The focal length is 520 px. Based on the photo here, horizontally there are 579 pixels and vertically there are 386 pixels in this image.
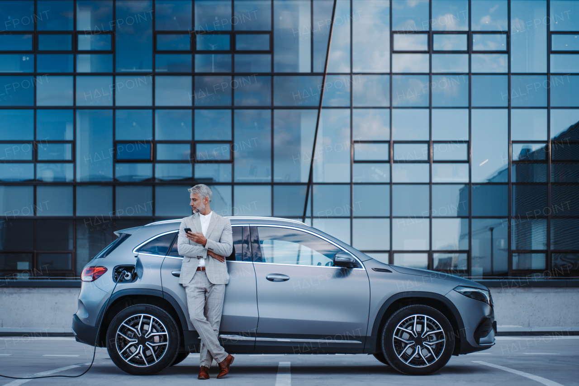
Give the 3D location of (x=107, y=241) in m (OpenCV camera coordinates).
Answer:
(-5.64, 1.50, 16.02)

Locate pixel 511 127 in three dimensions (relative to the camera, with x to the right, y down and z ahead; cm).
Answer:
(701, -206, 1627)

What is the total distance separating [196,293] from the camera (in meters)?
5.62

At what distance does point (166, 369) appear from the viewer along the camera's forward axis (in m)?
6.52

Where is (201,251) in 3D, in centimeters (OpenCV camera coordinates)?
(-96, 64, 559)

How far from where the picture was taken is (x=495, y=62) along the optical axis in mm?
16328

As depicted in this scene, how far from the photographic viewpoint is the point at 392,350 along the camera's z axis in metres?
5.78

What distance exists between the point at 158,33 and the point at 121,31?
118cm

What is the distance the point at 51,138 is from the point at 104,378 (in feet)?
40.6

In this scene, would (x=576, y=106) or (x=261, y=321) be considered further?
(x=576, y=106)

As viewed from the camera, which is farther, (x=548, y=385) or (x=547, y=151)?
(x=547, y=151)

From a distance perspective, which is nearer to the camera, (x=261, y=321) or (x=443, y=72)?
(x=261, y=321)

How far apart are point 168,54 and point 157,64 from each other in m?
0.47

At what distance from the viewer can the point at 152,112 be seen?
1612 centimetres

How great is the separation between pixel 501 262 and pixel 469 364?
1027 centimetres

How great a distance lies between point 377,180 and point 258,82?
486cm

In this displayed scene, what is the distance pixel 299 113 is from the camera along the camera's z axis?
640 inches

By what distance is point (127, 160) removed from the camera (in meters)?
16.0

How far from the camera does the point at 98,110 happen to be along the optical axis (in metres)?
16.1

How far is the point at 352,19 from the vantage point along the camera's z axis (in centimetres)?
1647

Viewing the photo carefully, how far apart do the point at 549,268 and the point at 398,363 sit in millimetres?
12738
